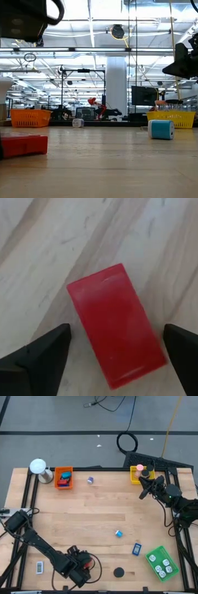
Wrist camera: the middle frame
**How far are the fingers' ends from the red block at (x=116, y=324)? (in inches) Reply in plain English.**
The gap is 0.6 in.

